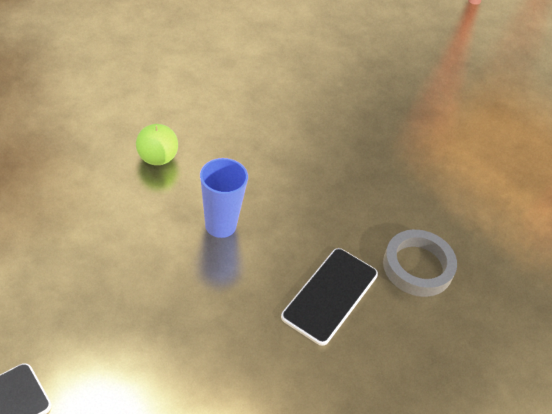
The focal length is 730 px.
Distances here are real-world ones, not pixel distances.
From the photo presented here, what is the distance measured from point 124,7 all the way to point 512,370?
97.9cm

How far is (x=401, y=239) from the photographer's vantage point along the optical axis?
1.101 meters

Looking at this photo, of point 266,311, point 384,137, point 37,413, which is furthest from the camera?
point 384,137

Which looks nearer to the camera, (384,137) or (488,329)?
(488,329)

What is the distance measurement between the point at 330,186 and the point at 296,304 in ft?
0.792

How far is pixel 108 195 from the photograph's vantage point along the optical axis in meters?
1.129

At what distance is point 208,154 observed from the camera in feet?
3.957

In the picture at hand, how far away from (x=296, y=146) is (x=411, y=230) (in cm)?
25.2

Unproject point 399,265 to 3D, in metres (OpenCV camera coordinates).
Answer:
(0.180, 0.086, 1.069)

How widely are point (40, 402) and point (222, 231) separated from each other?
34.9 cm

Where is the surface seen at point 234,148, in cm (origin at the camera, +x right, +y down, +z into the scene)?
(-7.0, -9.7, 122.1)

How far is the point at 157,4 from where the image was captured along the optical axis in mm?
1456

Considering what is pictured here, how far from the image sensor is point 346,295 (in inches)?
41.12

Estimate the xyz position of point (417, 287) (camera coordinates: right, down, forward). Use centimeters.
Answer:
(20.4, 11.5, 105.1)

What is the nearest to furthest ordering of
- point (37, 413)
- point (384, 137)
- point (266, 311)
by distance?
point (37, 413)
point (266, 311)
point (384, 137)

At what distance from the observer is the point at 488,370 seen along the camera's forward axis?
1000mm

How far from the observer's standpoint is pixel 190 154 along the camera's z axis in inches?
47.33

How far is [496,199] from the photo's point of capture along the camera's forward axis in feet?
3.958

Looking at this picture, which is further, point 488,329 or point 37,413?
point 488,329

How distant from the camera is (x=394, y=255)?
1.080 meters

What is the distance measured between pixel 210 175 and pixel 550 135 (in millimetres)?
650

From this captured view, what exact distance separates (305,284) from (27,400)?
40.1cm
